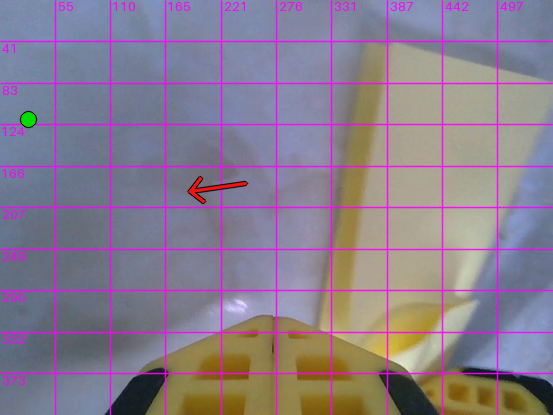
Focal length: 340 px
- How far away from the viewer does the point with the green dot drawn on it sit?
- Roughly 2.5 in
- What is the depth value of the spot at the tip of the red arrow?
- Roughly 3.3 in
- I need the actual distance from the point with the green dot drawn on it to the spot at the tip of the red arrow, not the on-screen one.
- Roughly 1.4 in
